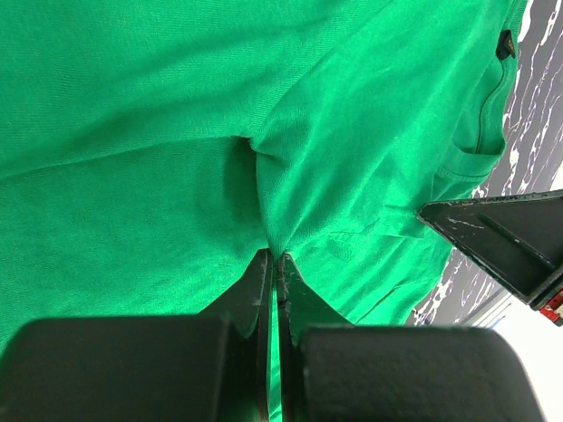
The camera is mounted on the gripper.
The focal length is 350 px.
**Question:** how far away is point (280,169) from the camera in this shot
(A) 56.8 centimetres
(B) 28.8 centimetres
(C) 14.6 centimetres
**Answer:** C

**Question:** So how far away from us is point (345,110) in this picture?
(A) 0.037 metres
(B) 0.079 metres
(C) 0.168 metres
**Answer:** C

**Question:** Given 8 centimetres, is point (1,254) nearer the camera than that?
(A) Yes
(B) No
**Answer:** B

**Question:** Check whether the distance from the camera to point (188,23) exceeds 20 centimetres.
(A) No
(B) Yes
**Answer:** A

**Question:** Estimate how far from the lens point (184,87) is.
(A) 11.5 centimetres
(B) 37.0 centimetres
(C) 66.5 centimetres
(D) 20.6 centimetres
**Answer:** A

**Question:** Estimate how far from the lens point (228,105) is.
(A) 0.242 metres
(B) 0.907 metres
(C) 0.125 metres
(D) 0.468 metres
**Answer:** C

